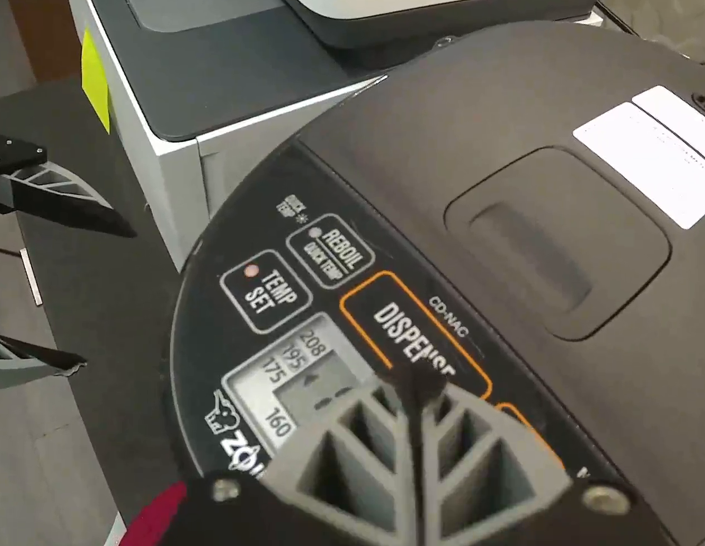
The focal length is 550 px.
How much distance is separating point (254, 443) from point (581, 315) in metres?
0.092

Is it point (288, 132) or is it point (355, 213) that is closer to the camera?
point (355, 213)

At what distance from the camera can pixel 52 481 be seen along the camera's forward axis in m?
1.197

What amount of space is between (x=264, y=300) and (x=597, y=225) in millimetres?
104

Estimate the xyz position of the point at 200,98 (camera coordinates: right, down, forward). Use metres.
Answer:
(-0.096, -0.108, 0.334)

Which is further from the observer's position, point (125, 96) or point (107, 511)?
point (107, 511)

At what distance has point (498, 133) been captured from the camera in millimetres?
183

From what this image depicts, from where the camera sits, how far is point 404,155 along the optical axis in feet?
0.576

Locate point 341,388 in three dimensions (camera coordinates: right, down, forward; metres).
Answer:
(-0.003, 0.029, 0.135)

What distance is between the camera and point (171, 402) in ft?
0.444

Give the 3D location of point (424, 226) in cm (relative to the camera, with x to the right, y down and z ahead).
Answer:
(2.1, -1.4, 15.9)

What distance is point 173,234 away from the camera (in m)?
0.398

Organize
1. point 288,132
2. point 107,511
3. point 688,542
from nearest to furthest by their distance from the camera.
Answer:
1. point 688,542
2. point 288,132
3. point 107,511

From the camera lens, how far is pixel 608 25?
46.7 centimetres

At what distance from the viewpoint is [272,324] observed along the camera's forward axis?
0.472 ft

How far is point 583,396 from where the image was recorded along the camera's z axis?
13.4cm

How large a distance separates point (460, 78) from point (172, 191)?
0.209 meters

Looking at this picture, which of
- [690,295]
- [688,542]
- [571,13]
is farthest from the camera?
[571,13]

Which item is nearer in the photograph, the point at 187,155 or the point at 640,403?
the point at 640,403

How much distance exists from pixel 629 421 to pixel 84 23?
523 mm

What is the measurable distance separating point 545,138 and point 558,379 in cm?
9.0

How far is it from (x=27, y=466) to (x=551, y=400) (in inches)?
55.02

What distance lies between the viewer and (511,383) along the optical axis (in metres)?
0.135
